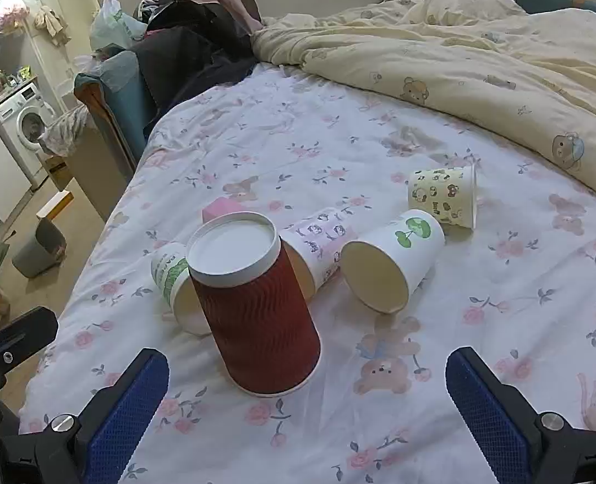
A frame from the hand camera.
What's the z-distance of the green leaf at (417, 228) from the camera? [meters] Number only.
0.275
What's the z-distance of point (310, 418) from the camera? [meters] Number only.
0.227
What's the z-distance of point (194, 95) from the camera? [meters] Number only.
0.808
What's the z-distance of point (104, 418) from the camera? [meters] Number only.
0.069
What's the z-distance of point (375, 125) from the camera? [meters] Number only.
0.531
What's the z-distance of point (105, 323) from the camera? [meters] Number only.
0.313
